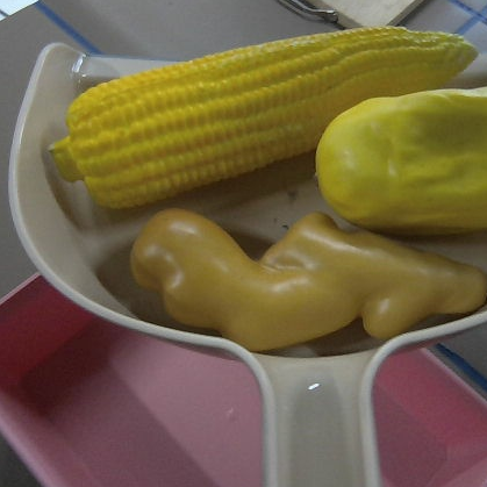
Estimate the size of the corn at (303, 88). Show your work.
Actual size ~ 17.4 cm
Edge pixels: (56, 164), (463, 39)
Size in the image = sqrt((463 - 56)**2 + (164 - 39)**2) = 426 px
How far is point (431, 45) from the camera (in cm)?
22.5
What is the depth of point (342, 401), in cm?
14.3
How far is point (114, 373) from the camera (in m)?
0.457
